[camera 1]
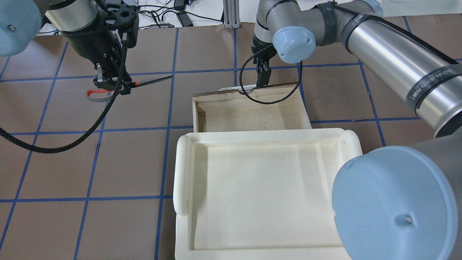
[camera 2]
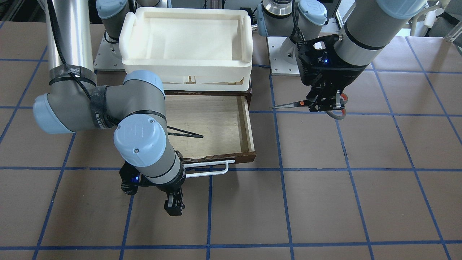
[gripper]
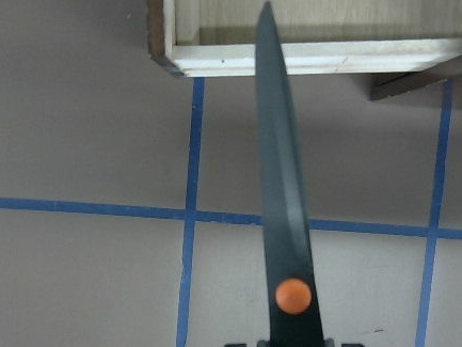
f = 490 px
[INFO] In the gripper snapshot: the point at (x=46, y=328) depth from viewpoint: 0.466 metres
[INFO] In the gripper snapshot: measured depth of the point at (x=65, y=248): 0.463 metres
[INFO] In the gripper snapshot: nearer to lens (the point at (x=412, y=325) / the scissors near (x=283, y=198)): the scissors near (x=283, y=198)
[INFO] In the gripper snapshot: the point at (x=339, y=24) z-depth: 0.344 metres
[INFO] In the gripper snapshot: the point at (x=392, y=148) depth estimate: 0.471 metres
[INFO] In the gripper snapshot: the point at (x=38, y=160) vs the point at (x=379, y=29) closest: the point at (x=379, y=29)
